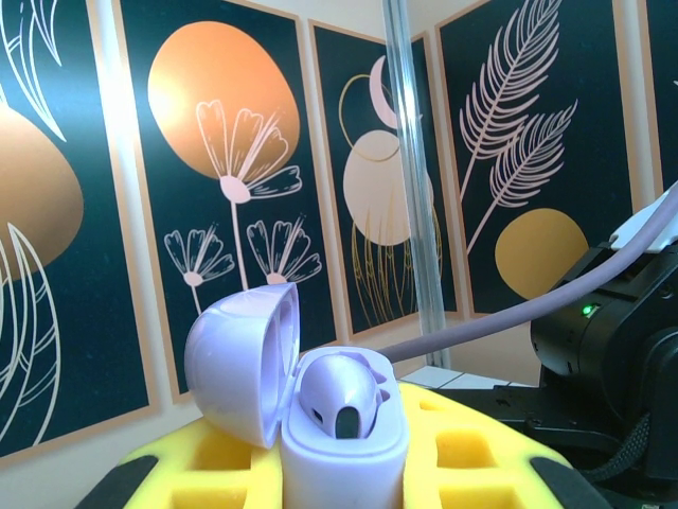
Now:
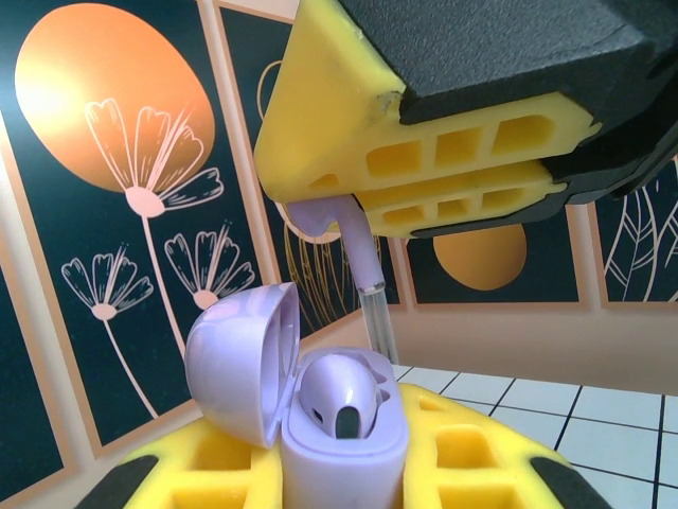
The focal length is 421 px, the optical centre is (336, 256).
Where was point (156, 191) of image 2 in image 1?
[245, 181]
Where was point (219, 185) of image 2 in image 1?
[298, 181]
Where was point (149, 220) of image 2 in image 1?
[237, 205]
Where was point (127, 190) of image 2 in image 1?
[222, 178]
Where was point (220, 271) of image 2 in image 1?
[292, 258]
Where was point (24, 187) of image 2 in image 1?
[145, 167]
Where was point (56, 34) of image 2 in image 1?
[182, 46]
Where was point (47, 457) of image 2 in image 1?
[137, 393]
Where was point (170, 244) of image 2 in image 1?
[251, 228]
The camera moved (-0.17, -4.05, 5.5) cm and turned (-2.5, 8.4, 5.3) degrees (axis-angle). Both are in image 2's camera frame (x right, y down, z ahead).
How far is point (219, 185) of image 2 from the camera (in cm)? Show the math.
Same point in image 1: (298, 181)
Lens distortion: small
With the camera's turn undone = (298, 181) rotated by (2.5, -8.4, -5.3) degrees = (226, 167)
Shift in y = 167 - 185 = -18 px
Pixels from centre = 167 - 256 = -89 px
Depth = (focal length * move down - pixels from centre * move ahead) / shift = (421 * (-4.05) - (-89) * 5.5) / (-18) = (-1705.05 - (-489.5)) / (-18) = -1215.55 / (-18) = 67.5 cm
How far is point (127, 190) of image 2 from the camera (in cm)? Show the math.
Same point in image 1: (222, 178)
Lens distortion: small
With the camera's turn undone = (222, 178) rotated by (2.5, -8.4, -5.3) degrees = (143, 169)
Shift in y = 169 - 190 = -21 px
Pixels from centre = 169 - 256 = -87 px
Depth = (focal length * move down - pixels from centre * move ahead) / shift = (421 * (-4.05) - (-87) * 5.5) / (-21) = (-1705.05 - (-478.5)) / (-21) = -1226.55 / (-21) = 58.4 cm
